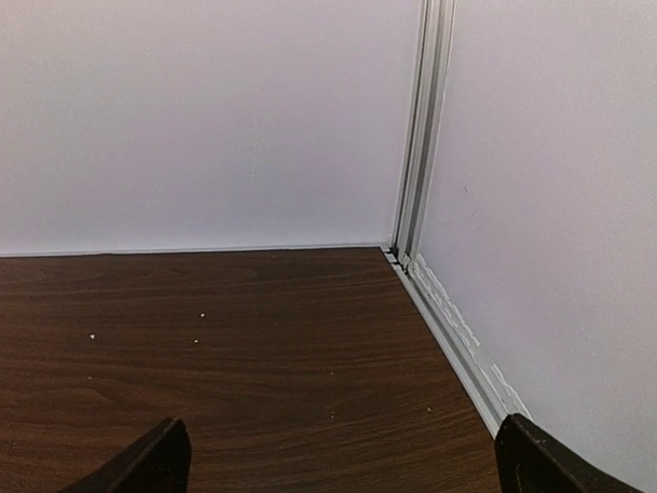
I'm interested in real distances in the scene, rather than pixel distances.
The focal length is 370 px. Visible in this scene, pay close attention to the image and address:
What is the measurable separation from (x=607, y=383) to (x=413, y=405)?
0.150 meters

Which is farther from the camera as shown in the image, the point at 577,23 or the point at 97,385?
the point at 97,385

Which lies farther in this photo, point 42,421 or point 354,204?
point 354,204

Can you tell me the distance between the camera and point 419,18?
0.400m

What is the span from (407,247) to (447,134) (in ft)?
0.556

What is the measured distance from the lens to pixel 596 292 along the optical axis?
8.15 inches

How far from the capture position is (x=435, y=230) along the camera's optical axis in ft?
1.501

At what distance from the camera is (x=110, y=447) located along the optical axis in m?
0.200

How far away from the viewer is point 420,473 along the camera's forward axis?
0.689 feet

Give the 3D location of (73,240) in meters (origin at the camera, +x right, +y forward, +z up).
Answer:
(-0.367, 0.440, 0.010)

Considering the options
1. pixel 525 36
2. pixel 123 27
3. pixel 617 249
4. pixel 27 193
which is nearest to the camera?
pixel 617 249

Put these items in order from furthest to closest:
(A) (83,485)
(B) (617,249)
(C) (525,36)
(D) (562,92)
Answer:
1. (C) (525,36)
2. (D) (562,92)
3. (B) (617,249)
4. (A) (83,485)

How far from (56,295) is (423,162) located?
1.596 ft

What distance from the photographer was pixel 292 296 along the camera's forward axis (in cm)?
38.8

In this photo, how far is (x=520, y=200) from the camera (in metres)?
0.292

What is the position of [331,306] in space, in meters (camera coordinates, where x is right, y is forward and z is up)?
(0.003, 0.376, -0.062)

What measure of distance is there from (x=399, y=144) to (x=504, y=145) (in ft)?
0.597

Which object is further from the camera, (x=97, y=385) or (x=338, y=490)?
(x=97, y=385)

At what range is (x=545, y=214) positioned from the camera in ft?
0.856

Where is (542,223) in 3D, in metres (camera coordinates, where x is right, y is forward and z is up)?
(0.176, 0.266, 0.019)

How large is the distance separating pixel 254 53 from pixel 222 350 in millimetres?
332

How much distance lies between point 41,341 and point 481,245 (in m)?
0.458

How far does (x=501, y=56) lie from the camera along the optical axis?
0.981 ft
